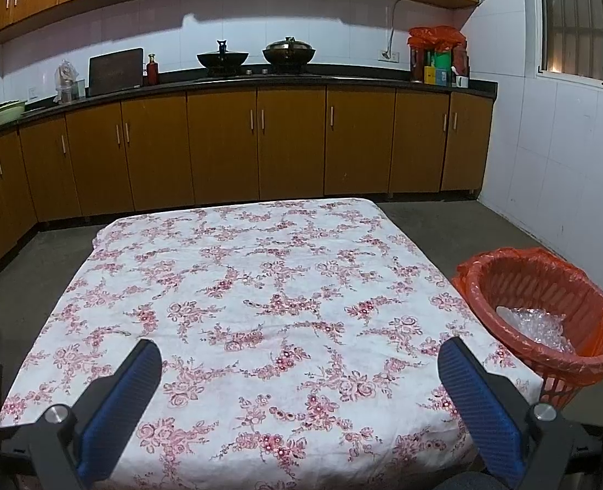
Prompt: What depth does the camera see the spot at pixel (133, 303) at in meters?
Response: 0.39 m

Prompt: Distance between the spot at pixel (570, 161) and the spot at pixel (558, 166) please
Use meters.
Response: 0.10 m

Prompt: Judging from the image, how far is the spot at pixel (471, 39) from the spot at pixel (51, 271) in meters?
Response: 3.03 m

